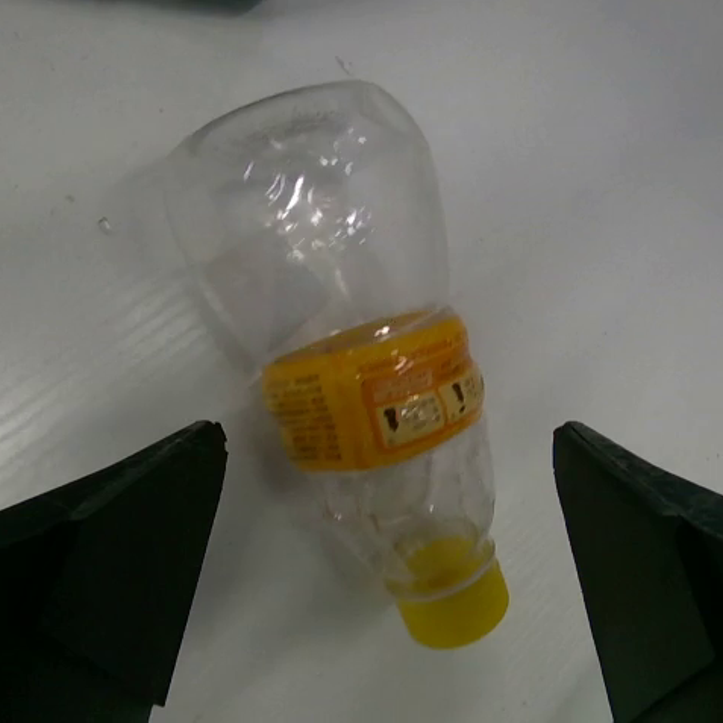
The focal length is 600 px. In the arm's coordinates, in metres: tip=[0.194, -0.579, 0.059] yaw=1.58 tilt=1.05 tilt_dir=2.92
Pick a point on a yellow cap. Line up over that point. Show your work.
Yellow cap: at (456, 605)
Where the gripper would land: (388, 432)
Gap right in the picture ~ 0.019 m
Gap up in the picture ~ -0.044 m
Picture right, in the arm's axes = (cos(yaw), sin(yaw)) = (cos(1.58), sin(1.58)) = (-0.009, 1.000)
Picture up, in the arm's axes = (-sin(yaw), cos(yaw)) = (-1.000, -0.009)
Move = gap right * picture right + gap up * picture up = 0.019 * (-0.009, 1.000) + (-0.044) * (-1.000, -0.009) = (0.044, 0.019) m
Goal = tip + move = (0.194, -0.579) + (0.044, 0.019) = (0.238, -0.560) m
Distance to move = sqrt(0.044**2 + 0.019**2) = 0.048 m
Already lined up (within 0.02 m)? 0.048 >= 0.02, so no
